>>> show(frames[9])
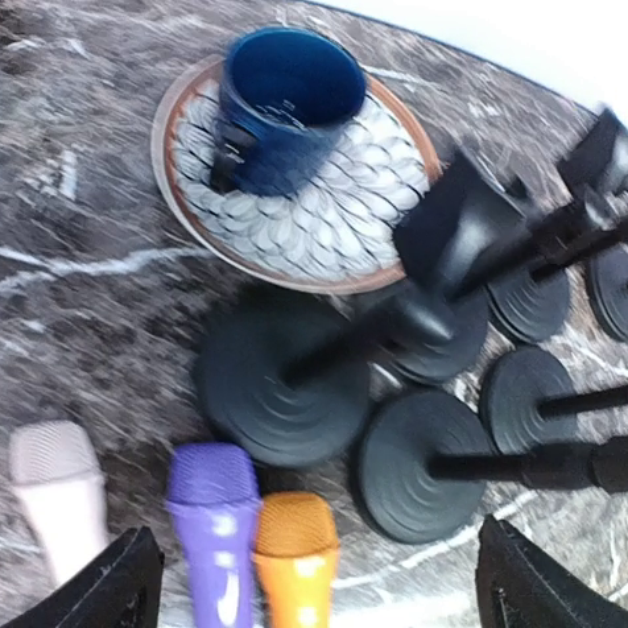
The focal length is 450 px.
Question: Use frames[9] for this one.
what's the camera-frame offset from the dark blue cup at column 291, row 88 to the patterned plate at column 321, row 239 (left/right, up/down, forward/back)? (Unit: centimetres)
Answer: Right by 2.1 centimeters, down by 10.4 centimeters, forward by 2.2 centimeters.

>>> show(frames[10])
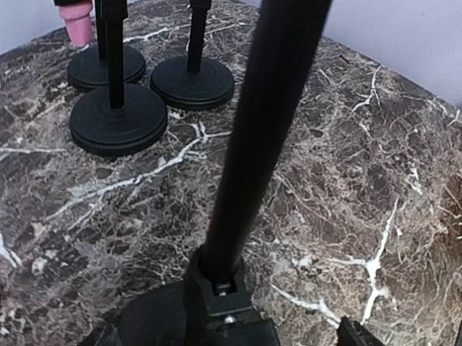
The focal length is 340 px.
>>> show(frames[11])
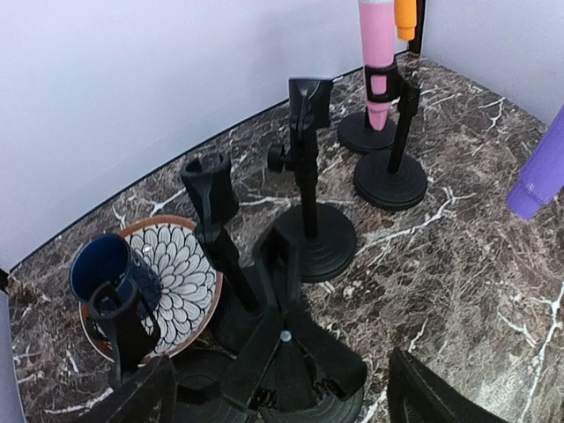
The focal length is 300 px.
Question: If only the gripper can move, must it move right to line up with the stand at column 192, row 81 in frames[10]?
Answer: Nope.

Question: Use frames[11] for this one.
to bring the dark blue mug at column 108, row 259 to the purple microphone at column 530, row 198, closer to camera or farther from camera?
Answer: Closer.

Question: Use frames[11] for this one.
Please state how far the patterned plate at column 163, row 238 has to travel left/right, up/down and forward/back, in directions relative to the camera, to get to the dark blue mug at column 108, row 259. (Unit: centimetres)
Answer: Left by 5.1 centimeters, down by 2.2 centimeters, back by 6.7 centimeters.

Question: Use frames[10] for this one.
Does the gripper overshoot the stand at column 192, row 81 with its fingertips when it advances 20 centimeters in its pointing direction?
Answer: Nope.

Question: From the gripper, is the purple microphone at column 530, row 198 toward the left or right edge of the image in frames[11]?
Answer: Right.

